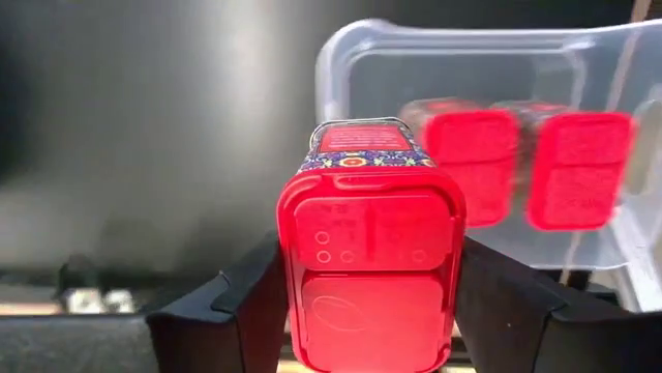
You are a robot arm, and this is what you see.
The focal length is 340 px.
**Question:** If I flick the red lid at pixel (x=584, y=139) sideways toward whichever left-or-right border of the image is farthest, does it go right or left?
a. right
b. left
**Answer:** b. left

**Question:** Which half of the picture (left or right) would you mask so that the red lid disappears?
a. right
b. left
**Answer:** a. right

